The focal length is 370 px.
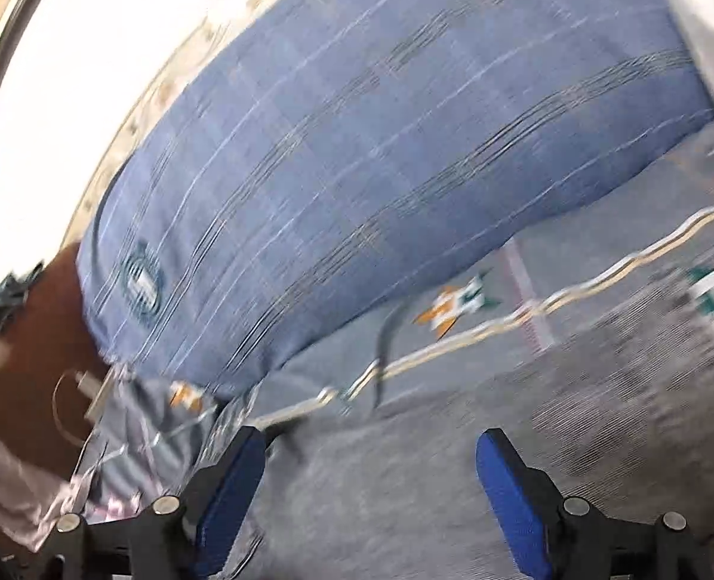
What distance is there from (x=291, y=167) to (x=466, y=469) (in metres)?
0.405

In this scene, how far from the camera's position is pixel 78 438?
1.980 feet

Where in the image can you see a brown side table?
[33,391]

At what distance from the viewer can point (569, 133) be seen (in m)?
0.346

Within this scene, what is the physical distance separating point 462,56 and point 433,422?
1.294 feet

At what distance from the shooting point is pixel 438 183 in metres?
0.417

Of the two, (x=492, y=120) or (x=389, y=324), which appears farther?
(x=389, y=324)

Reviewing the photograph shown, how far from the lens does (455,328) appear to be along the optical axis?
359 mm

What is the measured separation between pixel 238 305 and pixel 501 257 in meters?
0.388

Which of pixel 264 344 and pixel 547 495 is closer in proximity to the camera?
pixel 547 495

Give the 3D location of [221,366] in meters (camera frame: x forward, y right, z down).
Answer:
(0.619, -0.245, 0.134)

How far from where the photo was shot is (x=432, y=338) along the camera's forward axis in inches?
14.64

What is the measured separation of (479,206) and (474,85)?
0.491ft

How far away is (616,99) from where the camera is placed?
30.9cm

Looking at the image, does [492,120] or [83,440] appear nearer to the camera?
[492,120]

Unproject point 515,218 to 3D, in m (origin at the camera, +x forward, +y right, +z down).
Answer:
(0.415, 0.192, -0.092)

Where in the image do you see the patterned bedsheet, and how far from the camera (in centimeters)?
(630, 284), 23.7 centimeters

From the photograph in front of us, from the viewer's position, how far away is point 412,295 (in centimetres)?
47.7

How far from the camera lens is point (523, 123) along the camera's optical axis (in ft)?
1.178
